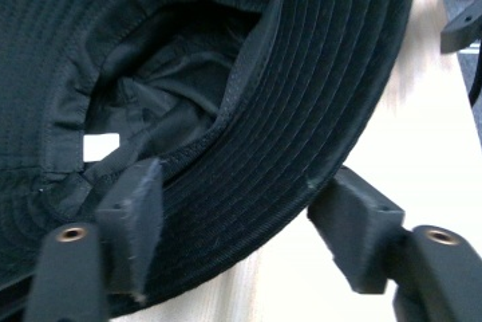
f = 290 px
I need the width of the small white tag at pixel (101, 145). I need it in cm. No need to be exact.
Approximately 3 centimetres.
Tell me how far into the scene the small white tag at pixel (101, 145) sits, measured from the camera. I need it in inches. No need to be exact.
Approximately 9 inches.
